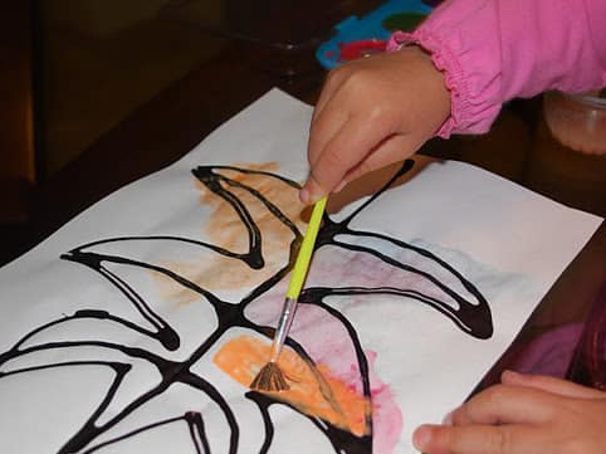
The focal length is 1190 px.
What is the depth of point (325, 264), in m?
0.544
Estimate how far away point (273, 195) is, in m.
0.579
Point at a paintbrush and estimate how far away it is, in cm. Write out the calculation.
Pixel: (291, 304)
Opposite edges: (265, 390), (321, 199)
Apparent size = √((321 - 265)² + (390 - 199)²) = 199 px
Real size ≈ 8.5 cm
Distance from the camera = focal length · real size / apparent size = 1190 · 8.5 / 199 = 50.8 cm
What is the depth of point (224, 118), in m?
0.621
